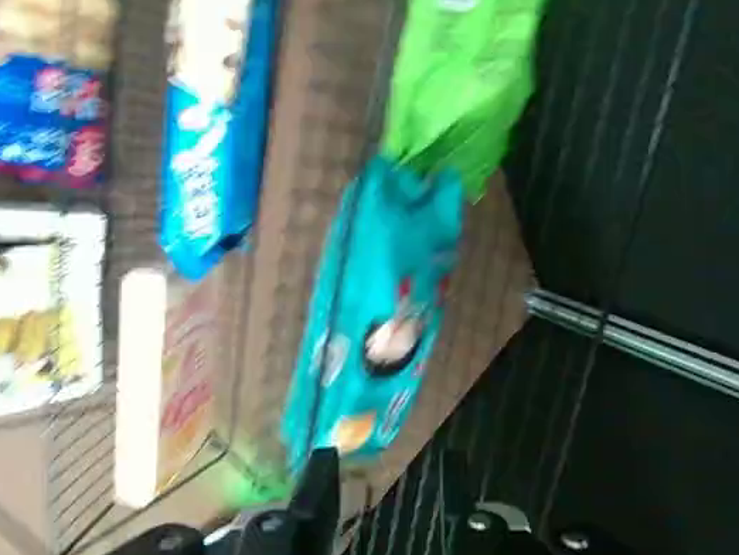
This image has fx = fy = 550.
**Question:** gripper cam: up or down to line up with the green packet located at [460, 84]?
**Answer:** up

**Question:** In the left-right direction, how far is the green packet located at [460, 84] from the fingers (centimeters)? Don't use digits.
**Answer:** two centimetres right

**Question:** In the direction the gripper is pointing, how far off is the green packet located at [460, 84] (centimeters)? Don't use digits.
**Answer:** six centimetres

